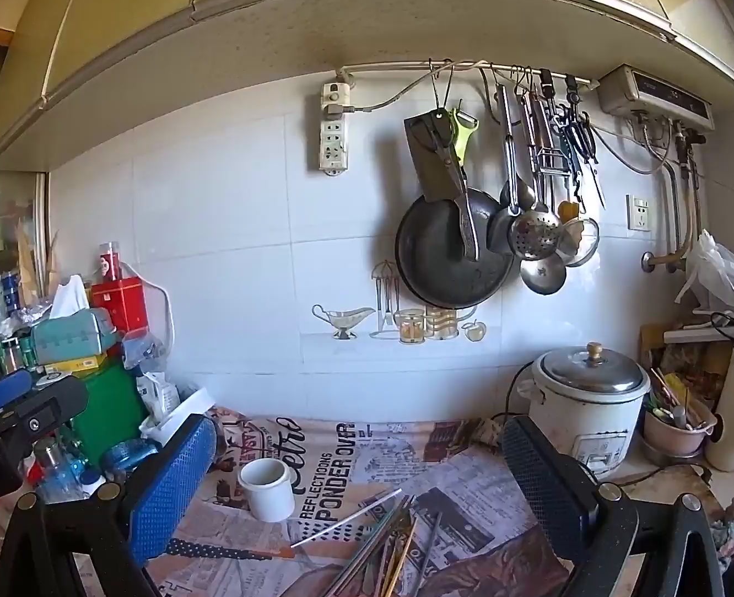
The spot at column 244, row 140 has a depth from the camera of 66 centimeters.
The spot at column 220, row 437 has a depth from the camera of 67 centimeters.
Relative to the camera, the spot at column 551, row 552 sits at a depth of 34 centimeters.
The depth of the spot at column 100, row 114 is 52 centimeters.
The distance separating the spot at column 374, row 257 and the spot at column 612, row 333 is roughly 61 centimeters.
